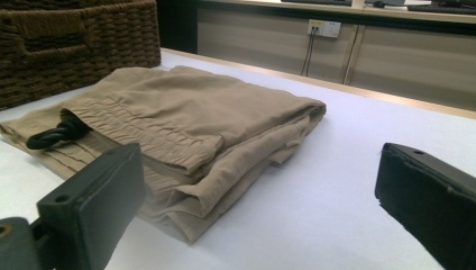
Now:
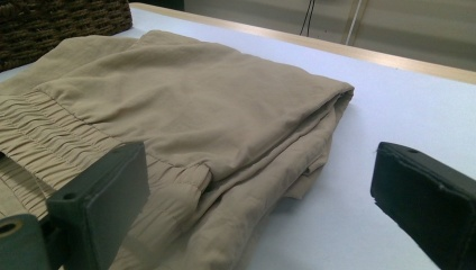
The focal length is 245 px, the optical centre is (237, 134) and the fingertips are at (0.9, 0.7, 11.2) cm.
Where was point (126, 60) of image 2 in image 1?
[162, 82]
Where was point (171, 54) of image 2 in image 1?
[193, 80]
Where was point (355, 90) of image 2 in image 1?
[327, 107]
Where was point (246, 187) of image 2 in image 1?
[243, 148]
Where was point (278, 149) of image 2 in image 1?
[266, 131]
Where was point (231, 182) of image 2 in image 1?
[235, 146]
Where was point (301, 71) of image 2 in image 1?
[288, 93]
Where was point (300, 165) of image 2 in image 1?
[279, 139]
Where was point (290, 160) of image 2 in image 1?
[272, 134]
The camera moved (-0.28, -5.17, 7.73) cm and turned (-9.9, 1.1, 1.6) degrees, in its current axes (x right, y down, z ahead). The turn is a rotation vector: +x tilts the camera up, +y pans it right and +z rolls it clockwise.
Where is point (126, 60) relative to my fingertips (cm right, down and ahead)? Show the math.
Match in image 1: (162, 82)
Lens distortion: small, but there's too little parallax to triangulate reliably
Depth by eye ~ 24.6 cm
Right of the camera ~ -11.3 cm
Down from the camera ~ -7.5 cm
Offset = (right, down, depth) - fingertips = (-11.3, -7.5, 24.6) - (0.9, 0.7, 11.2) = (-12.2, -8.2, 13.4) cm
Is that point where the fingertips would close? no
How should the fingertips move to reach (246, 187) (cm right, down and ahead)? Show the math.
Match in image 1: (243, 148)
Lens distortion: small
Without the rotation = (243, 148) rotated by (9.9, -1.1, -1.6) degrees = (238, 105)
Shift in y = 105 - 187 = -82 px
Pixels from centre = 105 - 134 = -29 px
Depth = (focal length * move down - pixels from centre * move ahead) / shift = (245 * (-5.17) - (-29) * 7.73) / (-82) = (-1266.65 - (-224.17)) / (-82) = -1042.48 / (-82) = 12.7 cm
Right of the camera = (x - centre x) * depth / focal length = (246 - 237) * 12.7 / 245 = 0.5 cm
Down from the camera = (y - centre y) * depth / focal length = (187 - 134) * 12.7 / 245 = 2.7 cm
Offset = (right, down, depth) - fingertips = (0.5, 2.7, 12.7) - (0.9, 0.7, 11.2) = (-0.4, 2.0, 1.5) cm
Is that point where the fingertips would close? no
